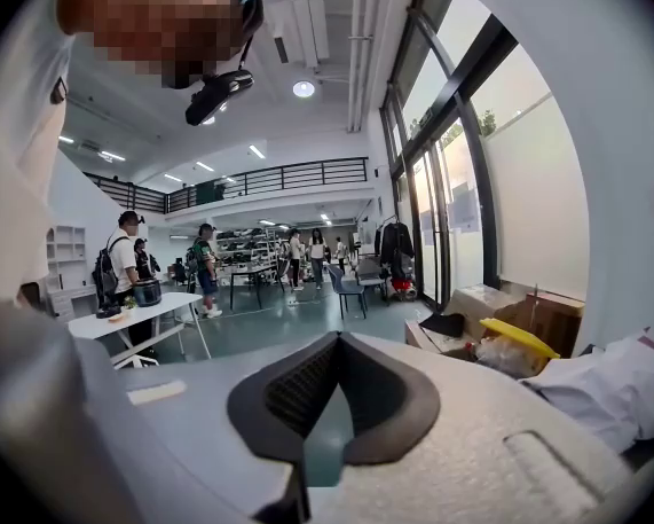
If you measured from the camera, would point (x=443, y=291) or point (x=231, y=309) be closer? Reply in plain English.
Out of point (x=443, y=291) and point (x=231, y=309), closest to the camera is point (x=443, y=291).

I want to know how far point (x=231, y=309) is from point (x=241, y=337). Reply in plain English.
Straight-line distance, point (x=231, y=309) to point (x=241, y=337): 126 centimeters.

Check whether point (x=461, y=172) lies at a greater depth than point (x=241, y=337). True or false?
False.

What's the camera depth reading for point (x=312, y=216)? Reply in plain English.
Along the camera's viewing axis, point (x=312, y=216) is 558 centimeters out.

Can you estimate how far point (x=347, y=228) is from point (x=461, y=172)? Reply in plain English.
Point (x=347, y=228) lies at a distance from point (x=461, y=172) of about 425 centimeters.

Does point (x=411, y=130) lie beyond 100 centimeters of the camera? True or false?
True.

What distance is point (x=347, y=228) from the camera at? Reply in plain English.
The distance between the camera and point (x=347, y=228) comes out to 557 centimeters.

